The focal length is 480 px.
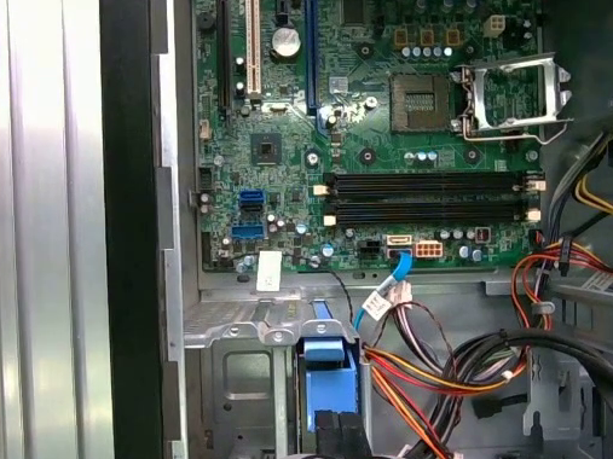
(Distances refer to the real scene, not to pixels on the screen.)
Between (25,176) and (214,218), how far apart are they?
5.78 inches

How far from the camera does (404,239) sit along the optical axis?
33.2cm

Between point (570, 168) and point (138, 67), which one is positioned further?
point (570, 168)

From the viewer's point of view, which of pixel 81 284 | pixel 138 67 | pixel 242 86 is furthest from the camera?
pixel 81 284

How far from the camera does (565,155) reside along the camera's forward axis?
35.4 cm

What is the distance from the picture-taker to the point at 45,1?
13.89 inches

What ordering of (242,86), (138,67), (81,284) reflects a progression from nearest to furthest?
(138,67), (242,86), (81,284)

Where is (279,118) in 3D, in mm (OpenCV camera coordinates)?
(-19, -77, 339)

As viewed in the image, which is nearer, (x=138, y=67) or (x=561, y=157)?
(x=138, y=67)

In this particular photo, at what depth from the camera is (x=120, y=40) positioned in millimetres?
181

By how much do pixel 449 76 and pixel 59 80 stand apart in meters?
0.282

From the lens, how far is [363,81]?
340mm

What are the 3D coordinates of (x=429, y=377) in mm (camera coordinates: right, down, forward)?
(73, 87, 278)

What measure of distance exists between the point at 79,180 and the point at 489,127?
29.7 centimetres

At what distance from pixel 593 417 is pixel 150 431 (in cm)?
32.4

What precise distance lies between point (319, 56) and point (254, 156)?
84 millimetres

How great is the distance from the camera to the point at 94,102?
0.355 metres

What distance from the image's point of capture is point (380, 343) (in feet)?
1.140

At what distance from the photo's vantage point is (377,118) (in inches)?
13.41

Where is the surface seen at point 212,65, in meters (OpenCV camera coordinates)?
(-0.066, -0.114, 0.337)

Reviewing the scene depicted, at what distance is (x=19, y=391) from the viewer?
0.349 metres

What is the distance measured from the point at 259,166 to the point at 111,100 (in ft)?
0.530
